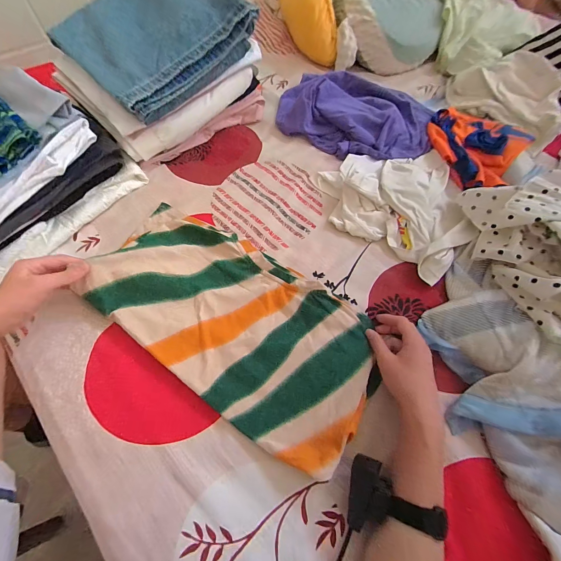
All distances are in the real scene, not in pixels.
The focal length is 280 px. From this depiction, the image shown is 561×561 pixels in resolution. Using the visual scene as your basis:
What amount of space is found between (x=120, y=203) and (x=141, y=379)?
13.99 inches

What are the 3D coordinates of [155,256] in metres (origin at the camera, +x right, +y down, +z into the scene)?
(-0.209, -0.040, 0.464)

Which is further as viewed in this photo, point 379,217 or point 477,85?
point 477,85

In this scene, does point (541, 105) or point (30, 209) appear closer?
point (30, 209)

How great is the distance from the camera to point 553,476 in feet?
1.074

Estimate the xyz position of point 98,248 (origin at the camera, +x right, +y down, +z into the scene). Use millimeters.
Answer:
(-338, -60, 512)

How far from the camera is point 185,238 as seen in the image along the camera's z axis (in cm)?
49.2

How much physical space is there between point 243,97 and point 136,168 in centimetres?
29.7

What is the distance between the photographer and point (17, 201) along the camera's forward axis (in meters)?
0.432

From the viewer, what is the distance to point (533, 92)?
701mm

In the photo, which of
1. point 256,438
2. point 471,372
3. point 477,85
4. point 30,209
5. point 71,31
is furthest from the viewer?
point 477,85

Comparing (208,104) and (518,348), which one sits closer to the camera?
(518,348)

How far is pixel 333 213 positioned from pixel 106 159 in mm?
439

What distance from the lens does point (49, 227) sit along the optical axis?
500 millimetres

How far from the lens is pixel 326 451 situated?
34.7 cm

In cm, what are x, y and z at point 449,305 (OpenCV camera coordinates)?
(27.4, 4.1, 44.8)

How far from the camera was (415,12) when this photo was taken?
752mm

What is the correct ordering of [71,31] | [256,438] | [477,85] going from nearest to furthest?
[256,438] → [71,31] → [477,85]

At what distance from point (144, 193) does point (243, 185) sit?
19.8cm

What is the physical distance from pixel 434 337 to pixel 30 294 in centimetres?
57.8

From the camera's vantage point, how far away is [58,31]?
1.641 feet

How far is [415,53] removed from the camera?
2.519ft

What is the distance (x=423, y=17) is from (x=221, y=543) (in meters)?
1.196
